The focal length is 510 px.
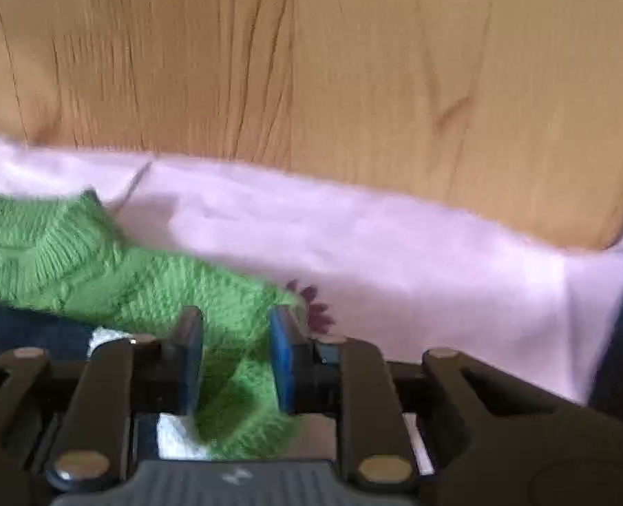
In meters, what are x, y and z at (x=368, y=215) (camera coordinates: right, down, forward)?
(0.027, -0.018, 0.244)

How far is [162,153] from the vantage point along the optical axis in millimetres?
268

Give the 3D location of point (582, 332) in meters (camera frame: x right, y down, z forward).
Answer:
(0.115, 0.035, 0.194)

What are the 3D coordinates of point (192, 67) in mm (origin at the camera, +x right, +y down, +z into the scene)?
(-56, -88, 228)

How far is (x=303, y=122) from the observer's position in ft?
0.778

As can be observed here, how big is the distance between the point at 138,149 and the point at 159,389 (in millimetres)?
208

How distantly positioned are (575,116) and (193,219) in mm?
178

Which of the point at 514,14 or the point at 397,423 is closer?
the point at 397,423

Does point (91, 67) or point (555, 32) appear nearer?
point (555, 32)

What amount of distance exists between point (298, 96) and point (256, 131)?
3.1cm

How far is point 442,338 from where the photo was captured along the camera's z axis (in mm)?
197

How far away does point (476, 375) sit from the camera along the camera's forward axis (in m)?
0.087

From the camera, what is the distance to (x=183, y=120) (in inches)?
9.89

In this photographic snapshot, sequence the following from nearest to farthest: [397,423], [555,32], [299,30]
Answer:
[397,423], [555,32], [299,30]

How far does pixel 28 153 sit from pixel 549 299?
284 millimetres

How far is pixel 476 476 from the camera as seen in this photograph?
0.059 meters

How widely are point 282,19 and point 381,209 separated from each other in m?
0.100

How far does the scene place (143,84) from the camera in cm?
24.0

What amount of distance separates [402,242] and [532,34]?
108 mm

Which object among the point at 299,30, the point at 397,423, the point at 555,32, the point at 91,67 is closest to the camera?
the point at 397,423

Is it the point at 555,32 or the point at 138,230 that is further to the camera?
the point at 138,230

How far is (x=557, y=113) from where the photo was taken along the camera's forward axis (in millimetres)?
196

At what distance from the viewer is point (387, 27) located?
0.194 metres
